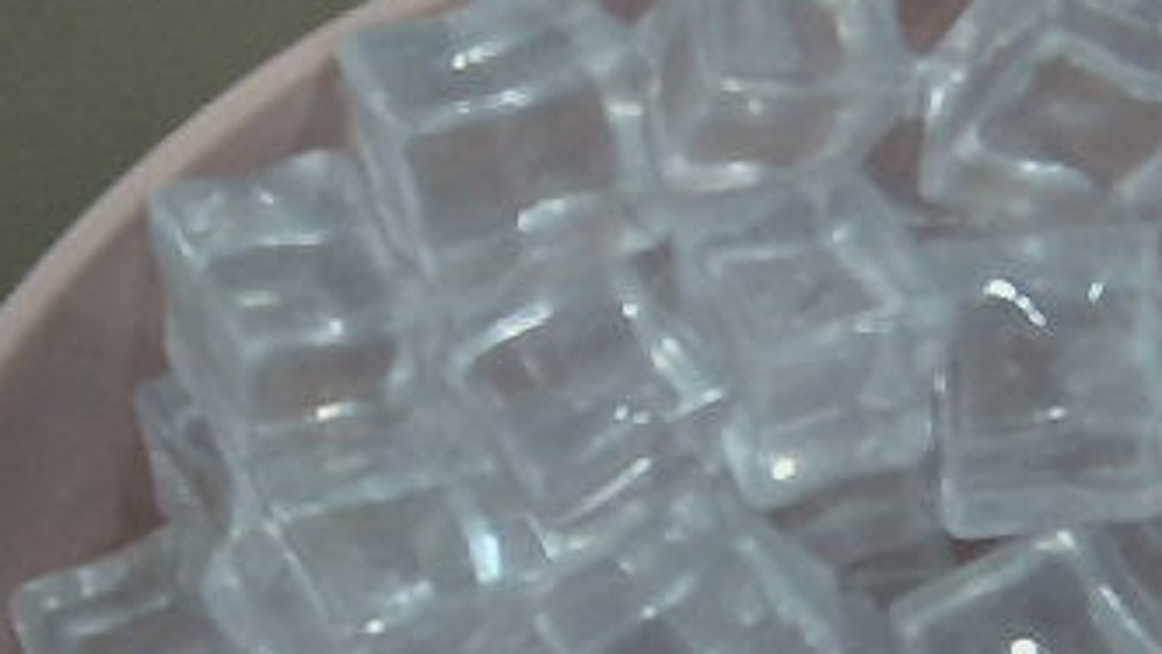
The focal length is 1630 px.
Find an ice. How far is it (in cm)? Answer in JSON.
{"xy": [771, 29], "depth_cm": 15.3}
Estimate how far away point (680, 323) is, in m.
0.152
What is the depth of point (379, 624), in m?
0.142
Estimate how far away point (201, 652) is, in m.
0.156
